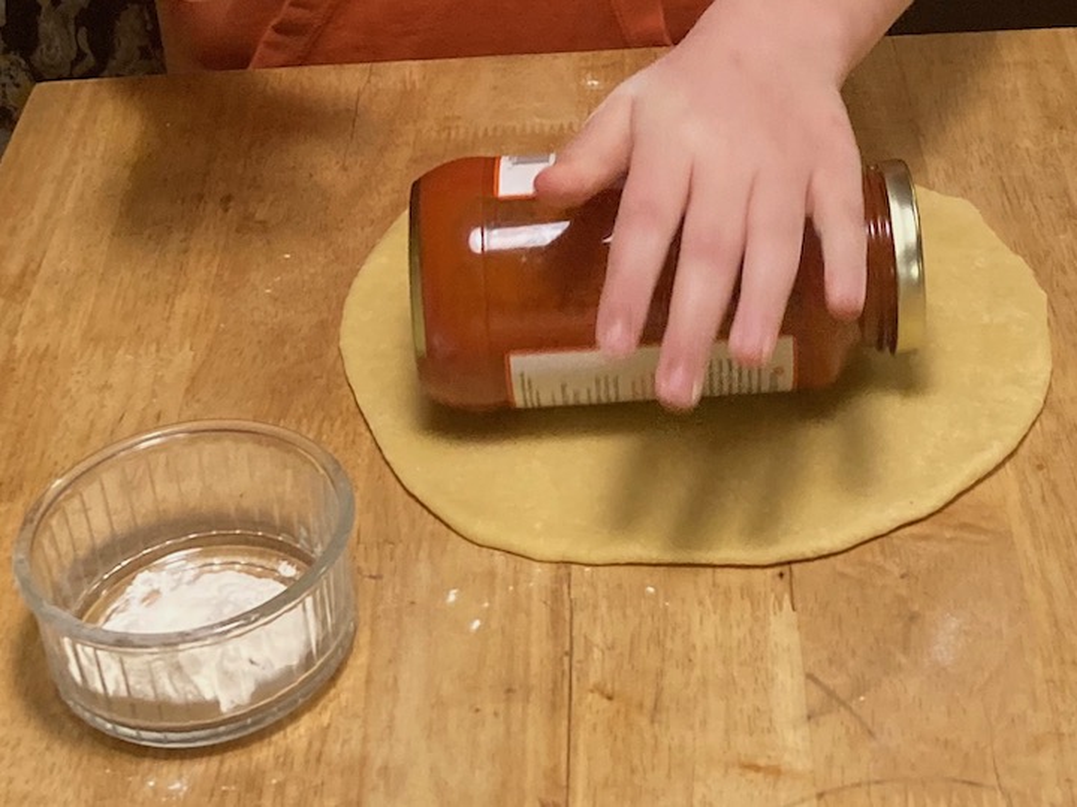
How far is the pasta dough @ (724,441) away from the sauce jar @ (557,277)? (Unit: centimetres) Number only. 8.8
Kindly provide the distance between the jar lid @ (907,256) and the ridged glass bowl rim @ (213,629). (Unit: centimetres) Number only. 25.1
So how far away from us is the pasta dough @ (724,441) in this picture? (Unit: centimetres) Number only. 69.6
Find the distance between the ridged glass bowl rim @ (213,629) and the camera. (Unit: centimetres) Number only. 59.3
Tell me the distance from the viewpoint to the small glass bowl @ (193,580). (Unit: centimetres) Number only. 65.3
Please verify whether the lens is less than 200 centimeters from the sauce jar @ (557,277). Yes.
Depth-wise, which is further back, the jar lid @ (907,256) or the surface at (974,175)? surface at (974,175)
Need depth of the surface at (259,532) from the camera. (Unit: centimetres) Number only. 68.1
